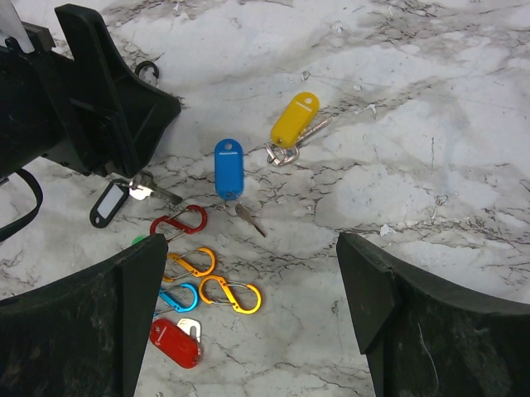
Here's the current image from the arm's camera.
Suppose the image is rotated 180 degrees. Which of the red clip near x=186, y=229 or the yellow-tagged key near x=296, y=116 would end up nearer the top edge?
[1] the yellow-tagged key
[2] the red clip
2
Measuring horizontal pixel position from the image's left edge, is the red clip near x=186, y=229 farther from that edge than the yellow-tagged key near x=296, y=116?
[1] no
[2] yes
1
Sweeping your eyes across the image from left to right, which do you reach first, the yellow-tagged key near x=296, y=116 or the red clip near x=186, y=229?
[1] the red clip
[2] the yellow-tagged key
1
To push the red tag near x=177, y=345 off the nearer of the photo's left and right edges, which side of it do I poke, right or left?
[1] left
[2] right
2
